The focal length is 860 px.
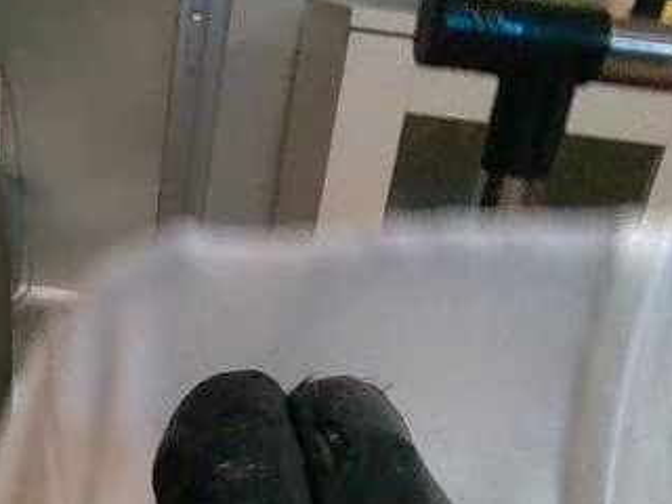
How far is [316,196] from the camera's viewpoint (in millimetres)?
836

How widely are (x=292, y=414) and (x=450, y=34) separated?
23.4 cm

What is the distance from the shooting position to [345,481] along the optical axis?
7.1 cm

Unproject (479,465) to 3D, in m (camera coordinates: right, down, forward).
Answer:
(0.025, 0.038, 0.153)

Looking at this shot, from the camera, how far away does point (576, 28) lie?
0.301m

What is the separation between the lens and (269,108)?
1142 mm

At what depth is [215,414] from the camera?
0.256 feet

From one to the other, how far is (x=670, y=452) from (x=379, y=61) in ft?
2.218

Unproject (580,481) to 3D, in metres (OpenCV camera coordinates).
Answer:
(0.042, 0.040, 0.150)

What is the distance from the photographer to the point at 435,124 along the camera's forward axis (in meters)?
0.819

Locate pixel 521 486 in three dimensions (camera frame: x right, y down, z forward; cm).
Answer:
(3.2, 4.1, 15.1)

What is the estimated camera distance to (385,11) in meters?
0.786

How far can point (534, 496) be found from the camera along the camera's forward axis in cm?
15.1

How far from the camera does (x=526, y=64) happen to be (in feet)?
0.994
